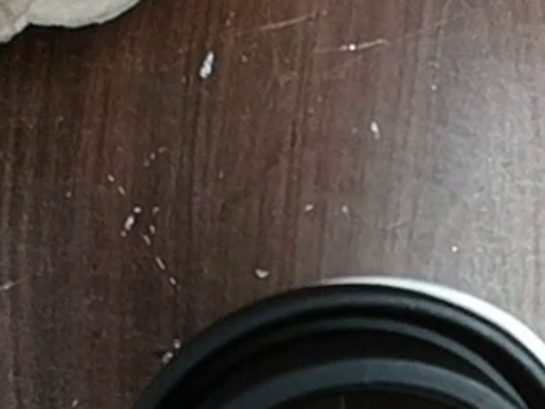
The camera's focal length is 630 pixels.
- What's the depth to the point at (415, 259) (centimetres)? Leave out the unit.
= 21.7
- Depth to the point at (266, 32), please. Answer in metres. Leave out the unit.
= 0.227
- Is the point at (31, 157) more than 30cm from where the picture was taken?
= No.
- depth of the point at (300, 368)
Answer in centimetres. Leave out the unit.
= 8.6
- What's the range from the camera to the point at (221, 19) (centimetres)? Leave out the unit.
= 22.7
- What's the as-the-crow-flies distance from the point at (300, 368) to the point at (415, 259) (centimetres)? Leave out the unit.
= 14.0
